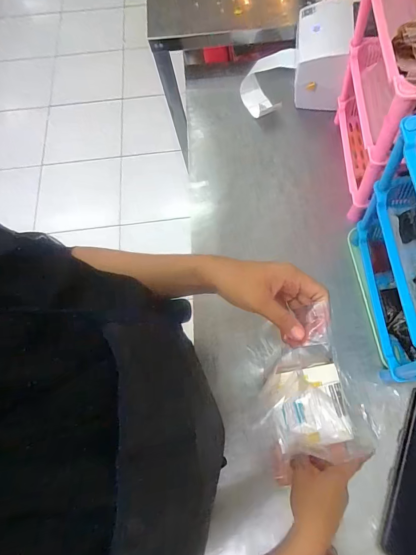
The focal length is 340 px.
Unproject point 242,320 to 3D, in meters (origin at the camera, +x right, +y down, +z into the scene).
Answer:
(0.076, 0.082, 0.675)

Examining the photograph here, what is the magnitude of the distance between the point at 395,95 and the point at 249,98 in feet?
1.687

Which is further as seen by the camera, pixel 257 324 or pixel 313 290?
pixel 257 324

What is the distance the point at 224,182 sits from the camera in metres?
0.797

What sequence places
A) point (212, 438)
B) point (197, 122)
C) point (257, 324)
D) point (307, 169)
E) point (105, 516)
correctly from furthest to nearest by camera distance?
point (197, 122) → point (307, 169) → point (257, 324) → point (212, 438) → point (105, 516)

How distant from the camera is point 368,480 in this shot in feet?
1.852

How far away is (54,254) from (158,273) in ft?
0.352

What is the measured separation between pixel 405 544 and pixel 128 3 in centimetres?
117.5

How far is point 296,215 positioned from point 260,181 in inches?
4.49

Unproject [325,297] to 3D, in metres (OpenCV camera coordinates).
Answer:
(0.121, 0.019, 0.332)

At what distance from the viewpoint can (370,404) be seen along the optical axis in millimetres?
596

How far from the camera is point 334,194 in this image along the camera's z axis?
735 millimetres

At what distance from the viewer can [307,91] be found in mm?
790

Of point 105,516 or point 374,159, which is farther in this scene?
point 374,159

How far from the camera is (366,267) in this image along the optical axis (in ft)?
2.124

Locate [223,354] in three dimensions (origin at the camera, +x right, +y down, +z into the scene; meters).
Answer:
(0.038, 0.147, 0.678)

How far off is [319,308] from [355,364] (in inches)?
14.58

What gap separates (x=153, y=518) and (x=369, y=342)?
0.486m

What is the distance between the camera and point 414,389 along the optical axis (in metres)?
0.555

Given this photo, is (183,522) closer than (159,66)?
Yes

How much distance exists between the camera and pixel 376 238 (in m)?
0.625

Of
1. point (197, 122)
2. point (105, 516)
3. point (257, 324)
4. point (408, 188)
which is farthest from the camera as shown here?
point (197, 122)

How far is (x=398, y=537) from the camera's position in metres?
0.495
